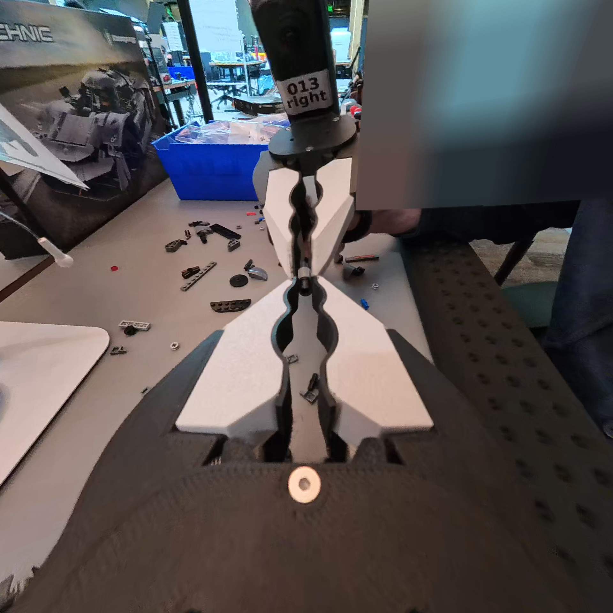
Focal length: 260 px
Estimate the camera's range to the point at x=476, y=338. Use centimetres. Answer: 24.3 cm.
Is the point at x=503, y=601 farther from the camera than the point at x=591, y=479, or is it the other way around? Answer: The point at x=591, y=479.
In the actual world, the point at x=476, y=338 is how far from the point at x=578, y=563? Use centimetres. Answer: 15.2 cm.
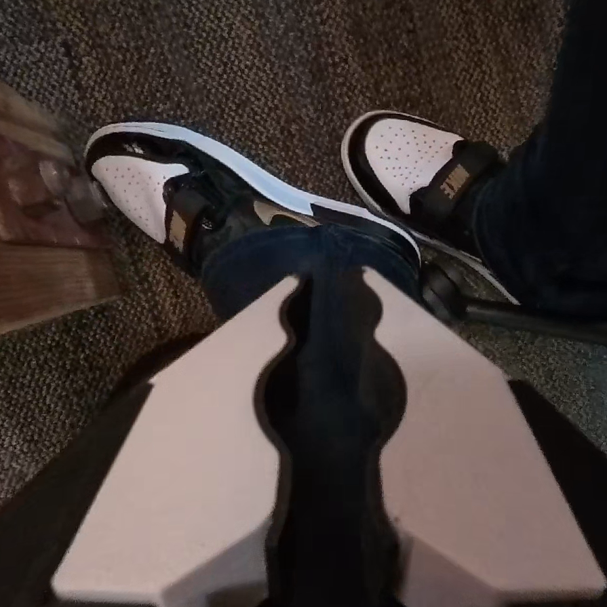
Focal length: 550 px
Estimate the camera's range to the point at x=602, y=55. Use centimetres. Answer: 25.1 cm.
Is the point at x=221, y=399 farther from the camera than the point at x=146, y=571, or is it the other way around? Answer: The point at x=221, y=399.
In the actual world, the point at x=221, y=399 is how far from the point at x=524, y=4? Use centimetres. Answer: 64.4 cm.
